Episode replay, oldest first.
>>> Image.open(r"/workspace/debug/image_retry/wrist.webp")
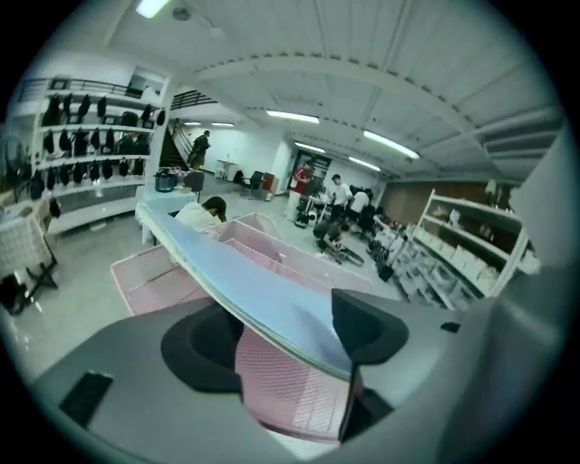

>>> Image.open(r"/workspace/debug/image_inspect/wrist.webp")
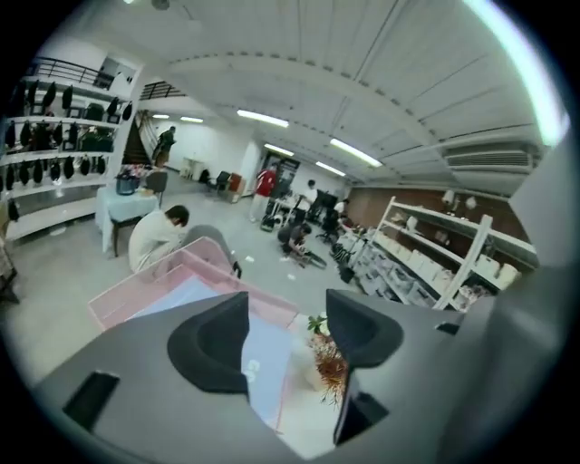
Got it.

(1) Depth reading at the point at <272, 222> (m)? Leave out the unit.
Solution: 3.45
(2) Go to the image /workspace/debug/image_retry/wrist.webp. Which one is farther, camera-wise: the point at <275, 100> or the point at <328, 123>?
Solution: point at <328, 123>
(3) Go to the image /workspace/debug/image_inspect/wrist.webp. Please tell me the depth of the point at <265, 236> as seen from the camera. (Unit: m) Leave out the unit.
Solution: 3.23
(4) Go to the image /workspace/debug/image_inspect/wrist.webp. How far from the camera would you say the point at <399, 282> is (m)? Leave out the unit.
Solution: 1.64
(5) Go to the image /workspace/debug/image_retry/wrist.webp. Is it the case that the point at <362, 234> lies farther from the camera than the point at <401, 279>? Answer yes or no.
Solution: Yes.
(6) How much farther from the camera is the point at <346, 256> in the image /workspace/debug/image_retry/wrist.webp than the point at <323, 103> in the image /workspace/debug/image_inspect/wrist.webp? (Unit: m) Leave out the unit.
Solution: 0.75
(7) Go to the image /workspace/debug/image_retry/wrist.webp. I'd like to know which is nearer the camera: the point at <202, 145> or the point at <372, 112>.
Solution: point at <372, 112>
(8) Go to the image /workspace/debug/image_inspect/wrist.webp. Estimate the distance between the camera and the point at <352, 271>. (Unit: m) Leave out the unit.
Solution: 2.58
